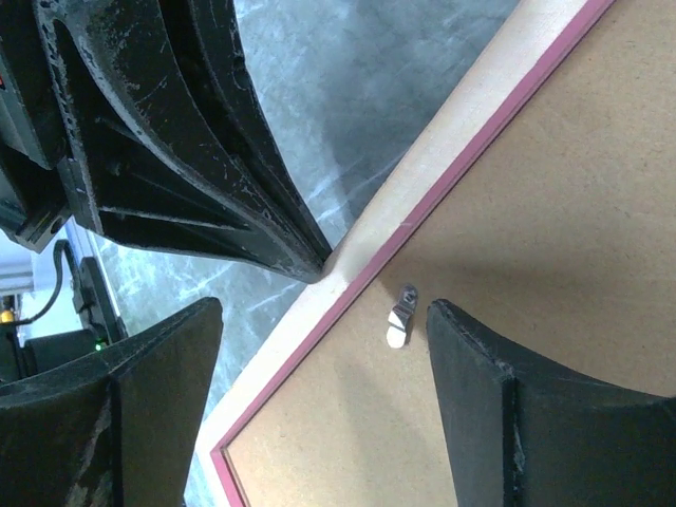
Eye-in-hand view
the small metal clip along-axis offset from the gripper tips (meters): 0.007
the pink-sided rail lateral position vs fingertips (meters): 0.068 to the left
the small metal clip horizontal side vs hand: right
